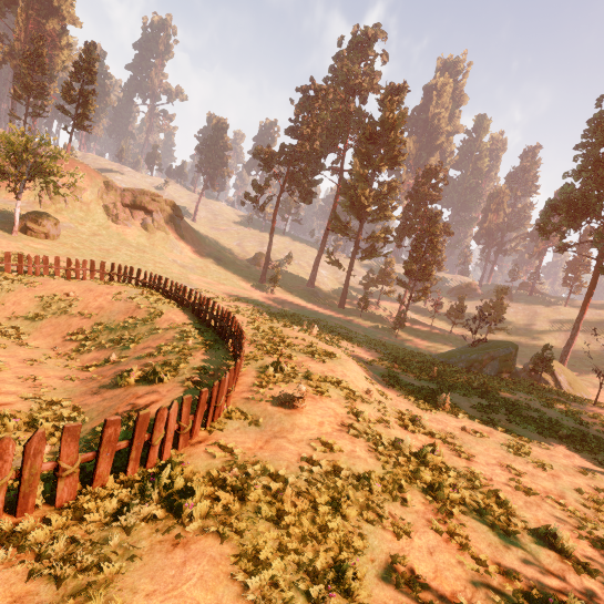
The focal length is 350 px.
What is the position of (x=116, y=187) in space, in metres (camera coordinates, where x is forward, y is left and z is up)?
(53.96, 27.47, 16.83)

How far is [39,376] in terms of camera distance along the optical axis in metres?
12.9

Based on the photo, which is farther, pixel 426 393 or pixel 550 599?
pixel 426 393

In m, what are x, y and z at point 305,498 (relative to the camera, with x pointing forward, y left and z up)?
(6.88, -0.07, -3.92)

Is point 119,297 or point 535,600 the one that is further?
point 119,297

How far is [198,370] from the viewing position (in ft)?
41.8

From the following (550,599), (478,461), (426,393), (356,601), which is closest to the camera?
(356,601)

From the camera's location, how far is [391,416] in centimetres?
1285

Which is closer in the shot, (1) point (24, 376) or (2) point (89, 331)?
(1) point (24, 376)

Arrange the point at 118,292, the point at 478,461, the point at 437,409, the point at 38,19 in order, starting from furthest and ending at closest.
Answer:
the point at 38,19, the point at 118,292, the point at 437,409, the point at 478,461

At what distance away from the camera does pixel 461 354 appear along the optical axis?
103ft

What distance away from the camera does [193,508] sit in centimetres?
567

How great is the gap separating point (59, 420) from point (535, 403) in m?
25.2

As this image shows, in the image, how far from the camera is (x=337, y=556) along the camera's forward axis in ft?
18.6

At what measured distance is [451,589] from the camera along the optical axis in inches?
227

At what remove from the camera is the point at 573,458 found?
44.3 feet

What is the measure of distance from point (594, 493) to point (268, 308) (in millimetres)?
30117

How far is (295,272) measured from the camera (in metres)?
71.9

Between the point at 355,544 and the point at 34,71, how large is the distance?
77.0 m

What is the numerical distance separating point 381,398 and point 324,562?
378 inches

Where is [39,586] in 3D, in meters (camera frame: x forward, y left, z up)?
(4.10, 3.13, -3.40)

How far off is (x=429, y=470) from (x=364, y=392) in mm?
4184

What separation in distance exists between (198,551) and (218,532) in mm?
436
